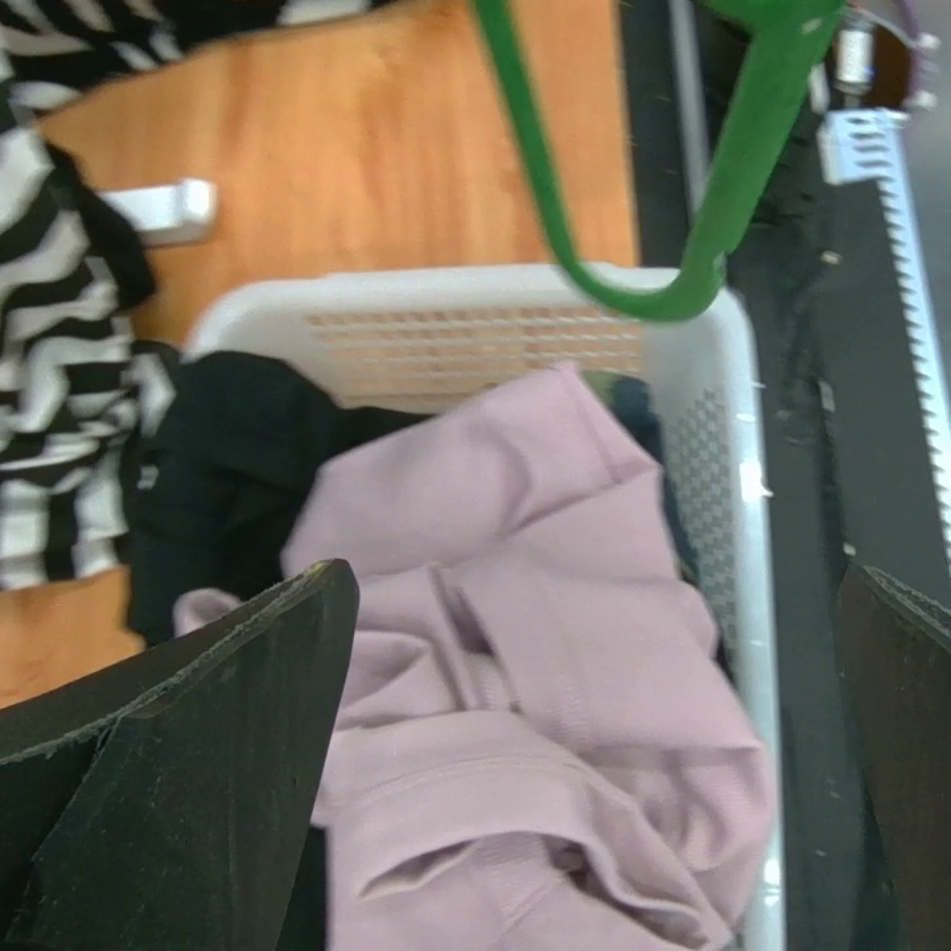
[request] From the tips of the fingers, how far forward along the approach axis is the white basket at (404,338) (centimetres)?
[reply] 25.1 centimetres from the fingertips.
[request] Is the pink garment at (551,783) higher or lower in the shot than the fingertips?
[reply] In the shot, the pink garment at (551,783) appears lower than the fingertips.
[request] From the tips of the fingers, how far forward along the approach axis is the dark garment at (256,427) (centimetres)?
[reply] 19.7 centimetres from the fingertips.
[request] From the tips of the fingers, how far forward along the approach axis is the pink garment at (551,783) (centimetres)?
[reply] 2.2 centimetres from the fingertips.
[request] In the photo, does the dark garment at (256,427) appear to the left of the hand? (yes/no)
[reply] Yes
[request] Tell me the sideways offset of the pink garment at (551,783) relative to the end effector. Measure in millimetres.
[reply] About 16 millimetres left.
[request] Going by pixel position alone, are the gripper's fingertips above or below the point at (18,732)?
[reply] In the camera image, the gripper's fingertips are above the point at (18,732).
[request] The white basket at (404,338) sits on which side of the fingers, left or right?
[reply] Left, that's it.
